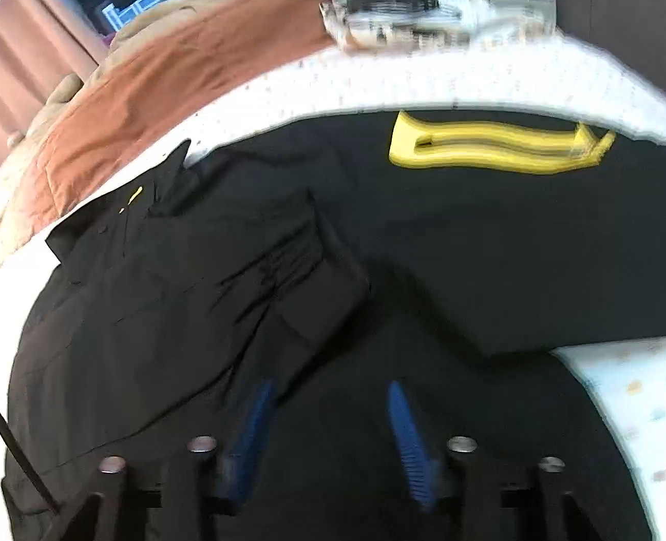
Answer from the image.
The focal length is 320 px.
Q1. Between the black garment near x=438, y=265 and the point at x=311, y=253, how far is it?
A1. 6.6 centimeters

Q2. What's the distance between the point at x=431, y=287 and the point at x=261, y=255?
A2. 9.6 centimeters

Q3. I'd like to know which is nearer the camera: the point at x=261, y=255 or the black garment near x=438, y=265.
A3. The black garment near x=438, y=265

Q4. Let me know the depth of the point at x=165, y=120.
A4. 44.3 centimeters

Q5. Tell me the distance from the camera to the point at x=431, y=287.
A5. 13.4 centimeters

Q6. How far is the point at x=311, y=253 from where the picture was taken?
A6. 16.9 centimeters

